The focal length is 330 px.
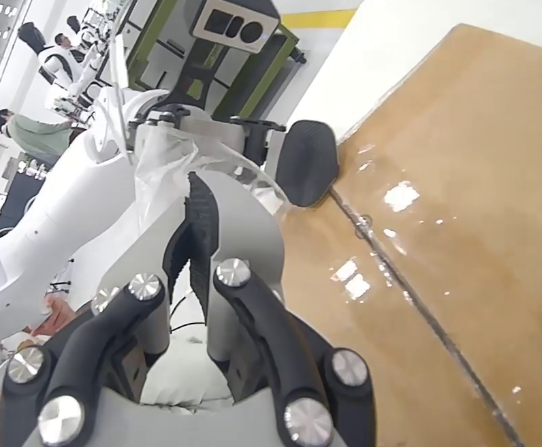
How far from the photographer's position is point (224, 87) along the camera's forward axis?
71.78 inches

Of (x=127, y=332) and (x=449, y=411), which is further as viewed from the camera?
(x=449, y=411)

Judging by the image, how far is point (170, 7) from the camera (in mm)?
1357

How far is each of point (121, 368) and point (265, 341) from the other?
34 millimetres

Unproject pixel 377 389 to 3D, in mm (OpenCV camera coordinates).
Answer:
(50, 80, 171)

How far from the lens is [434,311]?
0.161m

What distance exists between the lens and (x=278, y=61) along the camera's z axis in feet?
5.551

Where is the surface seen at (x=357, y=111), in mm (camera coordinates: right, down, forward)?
(116, -152, 466)

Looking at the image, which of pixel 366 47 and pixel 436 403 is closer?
pixel 436 403

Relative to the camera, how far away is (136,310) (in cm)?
7.5

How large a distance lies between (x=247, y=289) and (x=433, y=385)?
4.50 inches

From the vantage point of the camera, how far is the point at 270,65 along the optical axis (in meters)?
1.686

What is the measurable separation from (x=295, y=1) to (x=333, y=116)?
2094 millimetres

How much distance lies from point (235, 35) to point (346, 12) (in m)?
1.780

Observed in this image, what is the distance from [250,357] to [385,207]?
14.0cm

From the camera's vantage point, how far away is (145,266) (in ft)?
0.292

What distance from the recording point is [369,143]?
8.63 inches

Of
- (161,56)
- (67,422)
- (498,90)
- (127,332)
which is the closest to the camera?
(67,422)

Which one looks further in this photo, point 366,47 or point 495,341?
point 366,47

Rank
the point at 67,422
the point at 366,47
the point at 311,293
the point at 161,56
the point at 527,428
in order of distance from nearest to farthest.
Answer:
the point at 67,422
the point at 527,428
the point at 311,293
the point at 366,47
the point at 161,56

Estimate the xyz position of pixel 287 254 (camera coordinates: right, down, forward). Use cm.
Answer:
(1.0, 2.3, 24.7)

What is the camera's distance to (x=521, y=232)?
0.481 ft
